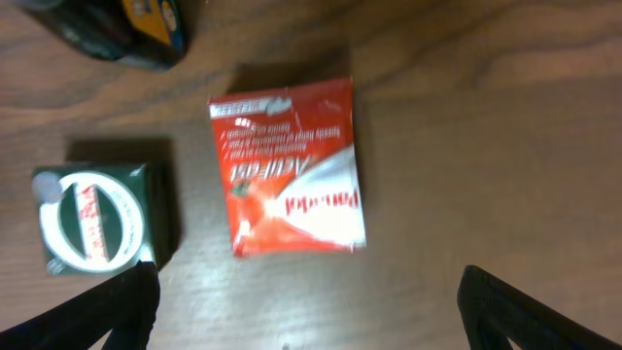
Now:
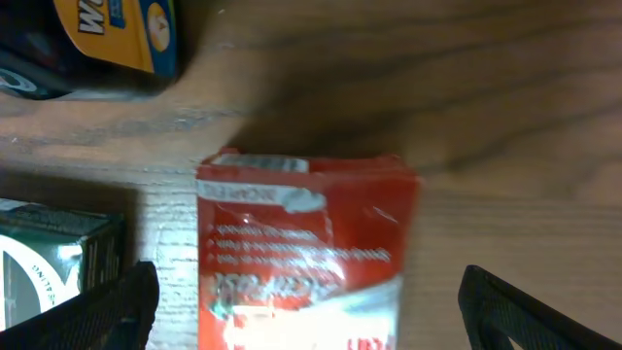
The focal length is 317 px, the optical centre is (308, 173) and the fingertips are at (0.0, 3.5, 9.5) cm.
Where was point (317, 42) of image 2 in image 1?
[276, 10]
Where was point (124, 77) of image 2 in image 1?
[152, 49]
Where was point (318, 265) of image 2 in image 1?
[296, 147]
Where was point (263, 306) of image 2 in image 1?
[266, 184]
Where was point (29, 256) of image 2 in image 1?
[110, 184]
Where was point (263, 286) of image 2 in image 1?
[263, 169]
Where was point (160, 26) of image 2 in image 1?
[170, 15]
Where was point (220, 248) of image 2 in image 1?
[230, 148]
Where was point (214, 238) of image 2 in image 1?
[226, 142]
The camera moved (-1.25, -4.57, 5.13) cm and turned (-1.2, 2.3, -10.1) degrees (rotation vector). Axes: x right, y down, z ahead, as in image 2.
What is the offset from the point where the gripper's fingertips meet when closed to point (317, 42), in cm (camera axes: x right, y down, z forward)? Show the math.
Match in image 1: (276, 10)
Lens distortion: small
Corrected for the turn = (276, 10) rotated by (1.2, -2.3, 10.1) degrees = (293, -3)
Parallax in y = -3 - 42 = -45 px
Pixels from centre = -3 - 173 = -176 px
Depth = (focal length * move down - pixels from centre * move ahead) / parallax = (317 * (-4.57) - (-176) * 5.13) / (-45) = (-1448.69 - (-902.88)) / (-45) = -545.81 / (-45) = 12.1 cm
Right of the camera = (x - centre x) * depth / focal length = (317 - 308) * 12.1 / 317 = 0.3 cm
Down from the camera = (y - centre y) * depth / focal length = (42 - 173) * 12.1 / 317 = -5.0 cm
Offset = (right, down, depth) - fingertips = (0.3, -5.0, 12.1) - (0.0, 3.5, 9.5) = (0.3, -8.5, 2.6) cm
Is that point where the fingertips would close? no
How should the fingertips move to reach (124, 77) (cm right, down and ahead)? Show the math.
Match in image 1: (152, 49)
Lens distortion: small
Corrected for the turn = (152, 49) rotated by (1.2, -2.3, 10.1) degrees = (160, 11)
Parallax in y = 11 - 77 = -66 px
Pixels from centre = 11 - 173 = -162 px
Depth = (focal length * move down - pixels from centre * move ahead) / parallax = (317 * (-4.57) - (-162) * 5.13) / (-66) = (-1448.69 - (-831.06)) / (-66) = -617.63 / (-66) = 9.4 cm
Right of the camera = (x - centre x) * depth / focal length = (124 - 308) * 9.4 / 317 = -5.5 cm
Down from the camera = (y - centre y) * depth / focal length = (77 - 173) * 9.4 / 317 = -2.8 cm
Offset = (right, down, depth) - fingertips = (-5.5, -2.8, 9.4) - (0.0, 3.5, 9.5) = (-5.5, -6.3, -0.1) cm
Is that point where the fingertips would close? no
